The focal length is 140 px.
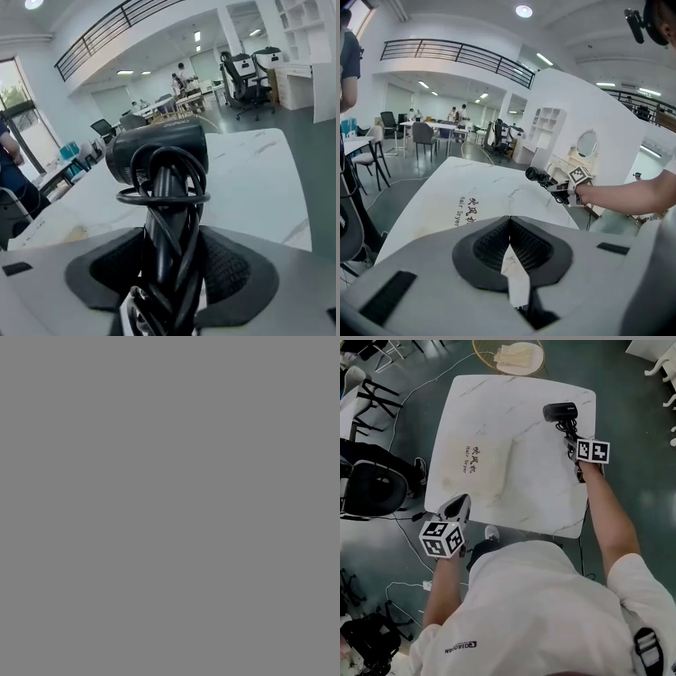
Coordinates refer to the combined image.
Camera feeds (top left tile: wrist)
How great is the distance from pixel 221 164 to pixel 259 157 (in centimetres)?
7.6

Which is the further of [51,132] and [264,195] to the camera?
[51,132]

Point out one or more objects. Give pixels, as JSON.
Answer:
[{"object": "hair dryer", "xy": [156, 155]}]

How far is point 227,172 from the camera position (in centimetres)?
23.5

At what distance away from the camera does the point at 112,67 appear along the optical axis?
3.62 meters

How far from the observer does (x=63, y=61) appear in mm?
3315

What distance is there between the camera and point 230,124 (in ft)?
7.13

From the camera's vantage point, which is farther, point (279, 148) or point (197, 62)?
point (197, 62)

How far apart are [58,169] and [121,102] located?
5404 millimetres

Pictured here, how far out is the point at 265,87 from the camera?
1.71 m

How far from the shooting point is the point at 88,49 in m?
3.05

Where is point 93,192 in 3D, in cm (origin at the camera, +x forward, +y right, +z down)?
(40.3, -23.8, 7.9)

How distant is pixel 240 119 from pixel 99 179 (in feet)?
8.07

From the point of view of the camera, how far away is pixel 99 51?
2.99 metres

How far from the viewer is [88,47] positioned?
300.6 centimetres

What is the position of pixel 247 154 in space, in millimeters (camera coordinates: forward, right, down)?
(246, 158, -26)

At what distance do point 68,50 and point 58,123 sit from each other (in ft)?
8.50

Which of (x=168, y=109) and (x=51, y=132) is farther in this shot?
(x=51, y=132)
